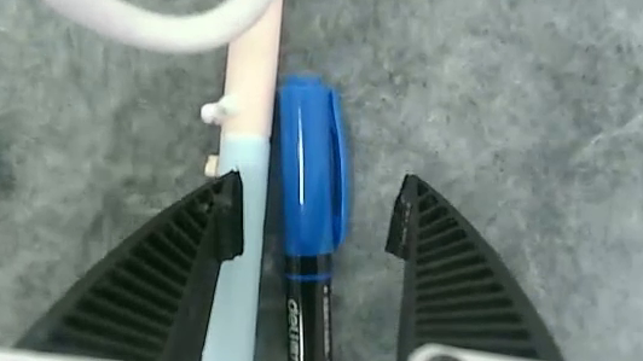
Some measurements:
The real-world width of the blue cap is close to 1.5 cm.
The estimate for the length of the blue cap is 4.2 cm.
